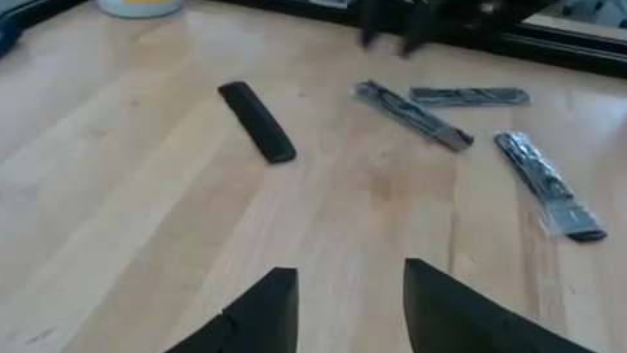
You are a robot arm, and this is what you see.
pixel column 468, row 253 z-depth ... 10.9 in.
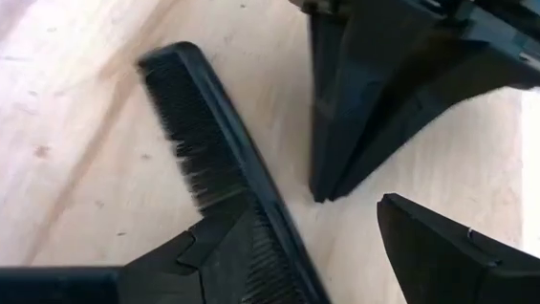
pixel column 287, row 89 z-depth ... 5.5 in.
